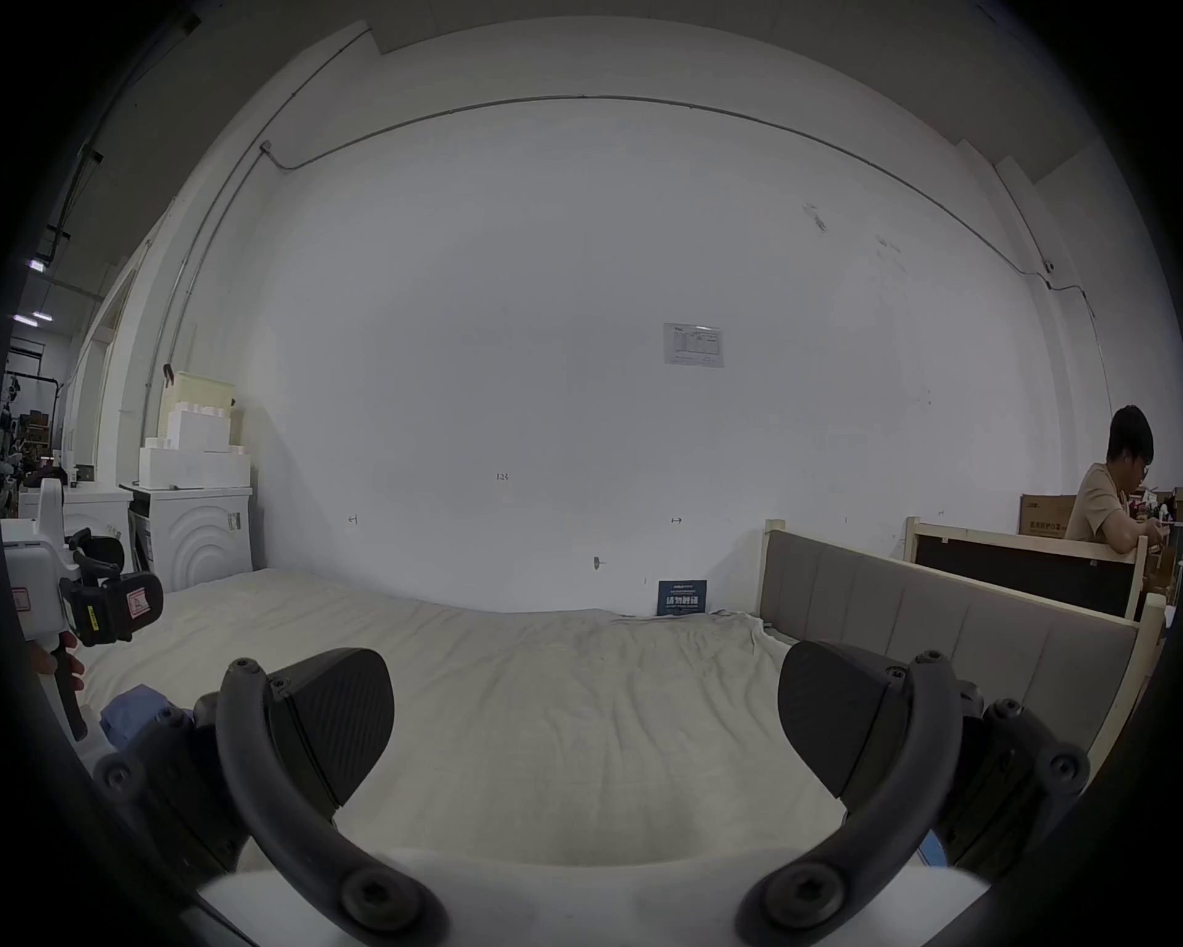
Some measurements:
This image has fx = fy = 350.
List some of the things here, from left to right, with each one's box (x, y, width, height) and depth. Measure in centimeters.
1. dark blue sign: [657, 580, 50, 36], 118.4 cm
2. white paper notice: [664, 323, 59, 44], 120.8 cm

